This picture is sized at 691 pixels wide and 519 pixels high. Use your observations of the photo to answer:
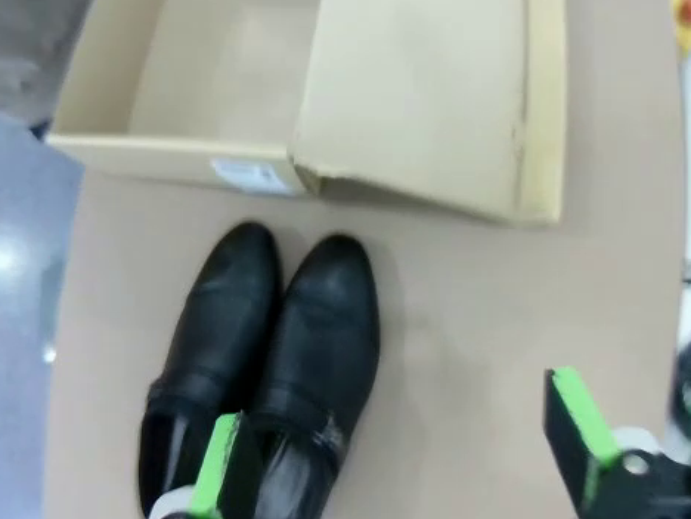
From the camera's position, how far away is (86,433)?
1.525 feet

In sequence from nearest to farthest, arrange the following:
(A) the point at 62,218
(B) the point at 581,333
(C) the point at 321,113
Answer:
(C) the point at 321,113
(B) the point at 581,333
(A) the point at 62,218

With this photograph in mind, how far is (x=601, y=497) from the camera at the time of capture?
0.082 m

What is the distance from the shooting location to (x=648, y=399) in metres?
0.408

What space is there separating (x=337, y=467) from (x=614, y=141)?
378mm

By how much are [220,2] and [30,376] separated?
135.0 centimetres

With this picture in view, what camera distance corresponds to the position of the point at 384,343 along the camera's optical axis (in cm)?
44.5

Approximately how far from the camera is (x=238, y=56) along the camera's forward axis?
20.00 inches

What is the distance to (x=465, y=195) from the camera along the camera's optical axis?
1.379 ft

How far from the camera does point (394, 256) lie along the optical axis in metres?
0.455

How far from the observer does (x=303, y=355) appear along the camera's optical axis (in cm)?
40.5

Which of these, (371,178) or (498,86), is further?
(498,86)

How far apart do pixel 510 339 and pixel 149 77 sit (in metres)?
0.440

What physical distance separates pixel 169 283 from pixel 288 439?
0.194m

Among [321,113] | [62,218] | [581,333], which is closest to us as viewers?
[321,113]

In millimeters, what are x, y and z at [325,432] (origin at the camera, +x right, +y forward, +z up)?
(-14, 382, -128)

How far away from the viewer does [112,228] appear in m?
0.492

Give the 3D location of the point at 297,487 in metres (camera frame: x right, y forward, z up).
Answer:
(-0.035, 0.371, -0.169)

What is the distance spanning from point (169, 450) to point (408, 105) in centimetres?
32.1

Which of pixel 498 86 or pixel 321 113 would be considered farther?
pixel 498 86

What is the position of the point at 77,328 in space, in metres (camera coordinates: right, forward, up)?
(-0.266, 0.482, -0.067)

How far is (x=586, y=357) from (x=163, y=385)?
0.350 m

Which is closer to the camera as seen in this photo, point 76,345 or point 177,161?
point 177,161
